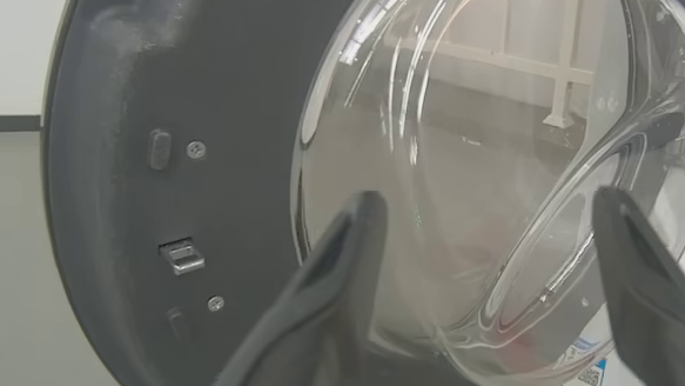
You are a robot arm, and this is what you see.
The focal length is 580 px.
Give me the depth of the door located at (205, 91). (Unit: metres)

0.256 metres

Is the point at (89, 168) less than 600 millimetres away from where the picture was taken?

yes

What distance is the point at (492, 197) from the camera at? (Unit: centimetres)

32.9 centimetres

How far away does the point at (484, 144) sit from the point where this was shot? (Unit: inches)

12.6 inches

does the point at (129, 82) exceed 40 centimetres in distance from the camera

no

